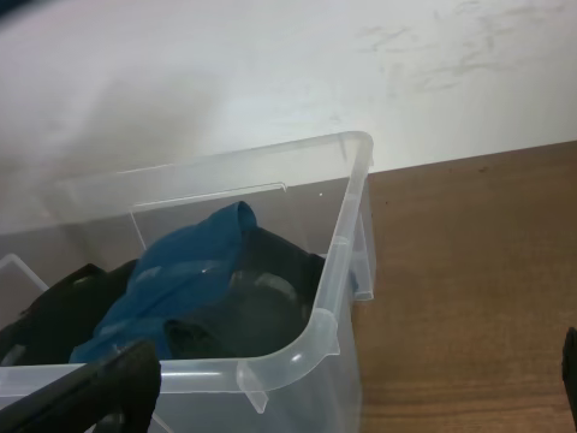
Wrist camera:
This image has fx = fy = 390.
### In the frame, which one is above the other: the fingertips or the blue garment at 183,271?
The blue garment at 183,271

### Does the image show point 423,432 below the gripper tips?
Yes

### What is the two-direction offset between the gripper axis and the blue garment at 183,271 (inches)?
Left 5.6 in, down 4.5 in

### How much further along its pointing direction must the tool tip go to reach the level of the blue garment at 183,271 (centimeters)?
21.5 cm

